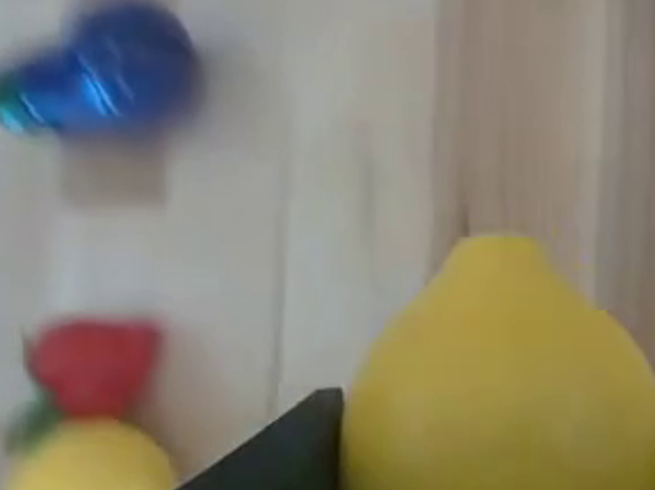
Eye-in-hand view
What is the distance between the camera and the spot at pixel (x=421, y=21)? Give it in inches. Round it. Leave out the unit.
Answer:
8
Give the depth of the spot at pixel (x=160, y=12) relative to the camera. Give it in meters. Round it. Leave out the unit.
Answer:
0.21
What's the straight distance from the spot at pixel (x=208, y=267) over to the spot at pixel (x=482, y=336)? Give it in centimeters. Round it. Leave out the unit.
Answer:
15
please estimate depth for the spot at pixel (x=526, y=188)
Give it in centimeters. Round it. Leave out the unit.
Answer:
18
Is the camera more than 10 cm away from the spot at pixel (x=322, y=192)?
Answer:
yes
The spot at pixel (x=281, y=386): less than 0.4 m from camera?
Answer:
yes
